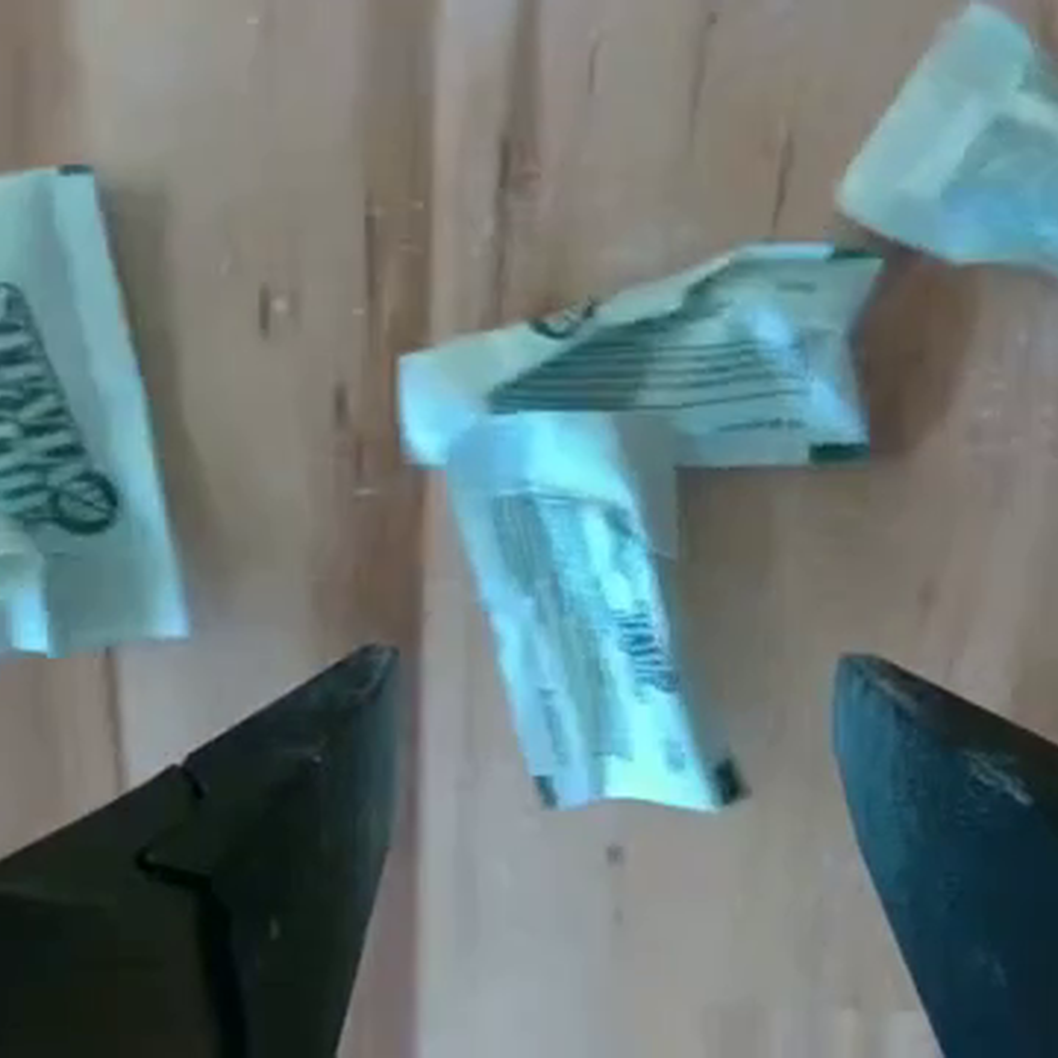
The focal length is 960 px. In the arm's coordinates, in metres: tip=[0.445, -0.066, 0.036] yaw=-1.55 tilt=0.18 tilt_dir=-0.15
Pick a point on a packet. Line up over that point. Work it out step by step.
Packet: at (994, 177)
Spot straight below the gripper: (620, 661)
Offset right in the image: about 0.046 m
Offset up in the image: about 0.061 m
Image right, in the arm's axes = (cos(yaw), sin(yaw)) = (cos(-1.55), sin(-1.55)) = (0.021, -1.000)
Image up, in the arm's axes = (-sin(yaw), cos(yaw)) = (1.000, 0.021)
Move = offset right * image right + offset up * image up = 0.046 * (0.021, -1.000) + 0.061 * (1.000, 0.021) = (0.062, -0.045) m
New position = tip + move = (0.445, -0.066) + (0.062, -0.045) = (0.507, -0.111) m
Length of the move = sqrt(0.062^2 + (-0.045)^2) = 0.077 m
Lined up already (within 0.02 m)? 0.077 >= 0.02, so no
